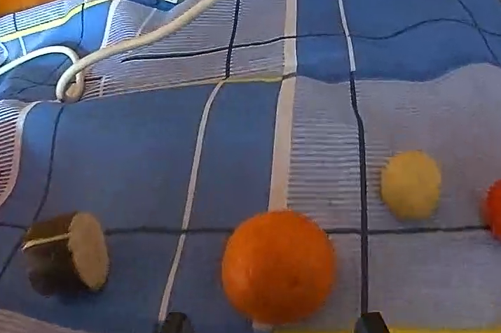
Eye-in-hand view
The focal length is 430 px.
Sweeping across the image from its left edge, which of the small yellow fruit @ 413,175 or the orange @ 280,264 would the gripper draw level with first? Answer: the orange
If objects are stored in an array ordered by image column, with index 0 at the left, which gets the last index: the orange @ 280,264 or the small yellow fruit @ 413,175? Answer: the small yellow fruit
